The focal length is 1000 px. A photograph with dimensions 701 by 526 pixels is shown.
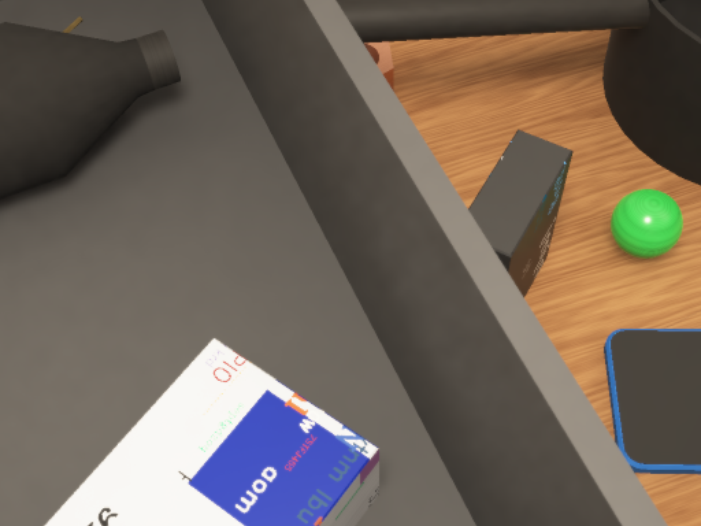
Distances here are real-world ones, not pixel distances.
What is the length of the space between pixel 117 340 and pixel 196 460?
0.394ft

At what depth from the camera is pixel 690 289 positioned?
1.728 feet

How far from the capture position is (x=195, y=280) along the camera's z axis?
535mm

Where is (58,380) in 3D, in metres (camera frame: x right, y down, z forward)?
(-0.148, 0.059, 0.505)

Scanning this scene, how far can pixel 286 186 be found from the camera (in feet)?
1.864

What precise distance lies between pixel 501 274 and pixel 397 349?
0.153m

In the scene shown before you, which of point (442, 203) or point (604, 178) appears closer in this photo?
point (442, 203)

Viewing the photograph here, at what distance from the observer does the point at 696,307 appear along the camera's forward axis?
52.1 cm

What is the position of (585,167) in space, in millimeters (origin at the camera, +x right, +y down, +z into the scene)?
(133, -54, 573)

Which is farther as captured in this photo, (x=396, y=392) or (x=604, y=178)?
(x=604, y=178)

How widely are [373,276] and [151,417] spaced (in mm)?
121

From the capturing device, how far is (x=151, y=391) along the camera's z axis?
1.639ft

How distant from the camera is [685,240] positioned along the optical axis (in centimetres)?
54.4

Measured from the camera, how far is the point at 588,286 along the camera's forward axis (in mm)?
529

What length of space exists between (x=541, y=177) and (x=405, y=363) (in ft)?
0.349

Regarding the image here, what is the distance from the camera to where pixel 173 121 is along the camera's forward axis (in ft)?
1.962

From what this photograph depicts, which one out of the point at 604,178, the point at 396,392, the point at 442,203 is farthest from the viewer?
the point at 604,178
